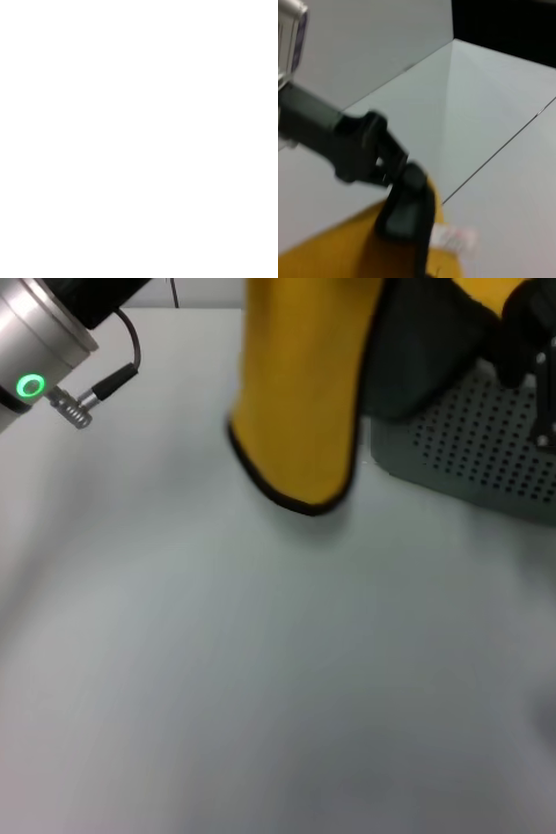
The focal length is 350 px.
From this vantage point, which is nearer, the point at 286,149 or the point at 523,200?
the point at 523,200

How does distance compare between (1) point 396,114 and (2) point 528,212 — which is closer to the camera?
(2) point 528,212

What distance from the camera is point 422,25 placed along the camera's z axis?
89.7 cm

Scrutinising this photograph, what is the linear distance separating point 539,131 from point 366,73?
409mm

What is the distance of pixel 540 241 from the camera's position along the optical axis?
53.0 centimetres

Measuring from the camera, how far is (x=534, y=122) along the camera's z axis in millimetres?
714

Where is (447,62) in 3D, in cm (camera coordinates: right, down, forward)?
(8.0, -20.3, 93.3)

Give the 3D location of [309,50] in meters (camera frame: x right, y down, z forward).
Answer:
(-0.214, -0.176, 0.701)

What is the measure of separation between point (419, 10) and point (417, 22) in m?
0.028

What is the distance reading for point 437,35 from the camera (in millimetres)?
960

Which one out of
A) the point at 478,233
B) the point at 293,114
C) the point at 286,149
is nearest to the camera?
the point at 293,114

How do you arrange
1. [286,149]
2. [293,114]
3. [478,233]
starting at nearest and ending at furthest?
[293,114], [478,233], [286,149]

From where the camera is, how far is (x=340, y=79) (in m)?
0.785

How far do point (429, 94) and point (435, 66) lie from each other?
4.79 inches

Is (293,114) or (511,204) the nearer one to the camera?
(293,114)

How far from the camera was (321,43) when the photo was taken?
71.3 centimetres

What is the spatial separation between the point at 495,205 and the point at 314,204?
32.9 centimetres

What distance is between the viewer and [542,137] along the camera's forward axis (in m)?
0.681

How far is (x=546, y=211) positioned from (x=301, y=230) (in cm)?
41.3

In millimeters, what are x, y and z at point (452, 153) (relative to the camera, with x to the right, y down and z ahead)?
(69, 28, 681)

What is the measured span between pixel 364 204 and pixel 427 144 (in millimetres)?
176

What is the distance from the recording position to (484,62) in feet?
2.971

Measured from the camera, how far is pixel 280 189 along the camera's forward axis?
27.19 inches
